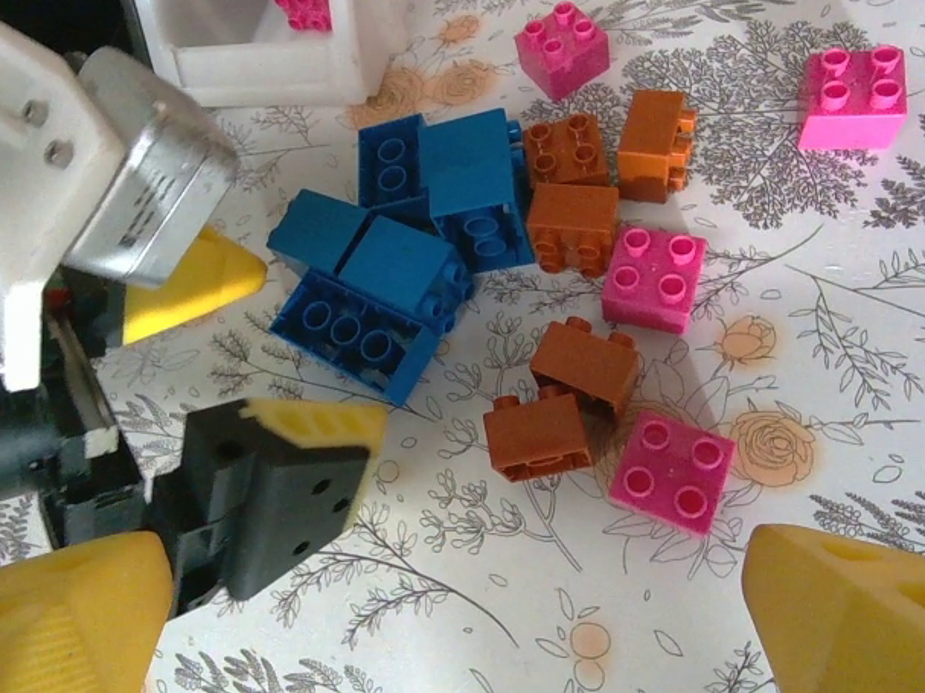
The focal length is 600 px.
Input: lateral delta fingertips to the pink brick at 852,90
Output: Something like 15.1 cm to the right.
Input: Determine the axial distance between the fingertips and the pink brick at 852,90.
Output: 16.8 cm along the approach axis.
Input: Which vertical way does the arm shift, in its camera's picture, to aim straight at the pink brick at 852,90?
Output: Up, toward the pink brick at 852,90.
